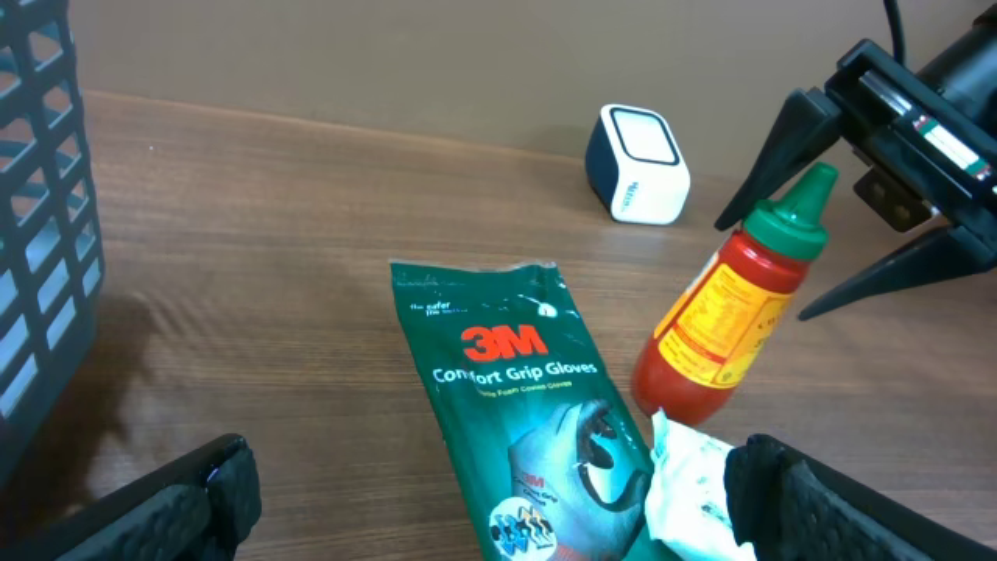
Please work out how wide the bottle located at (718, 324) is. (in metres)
0.049 m wide.
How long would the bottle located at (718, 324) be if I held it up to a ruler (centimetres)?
16.5 cm.
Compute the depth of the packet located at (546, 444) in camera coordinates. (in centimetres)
Depth: 27.8 cm.
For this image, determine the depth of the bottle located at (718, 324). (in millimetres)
The bottle located at (718, 324) sits about 288 mm away.
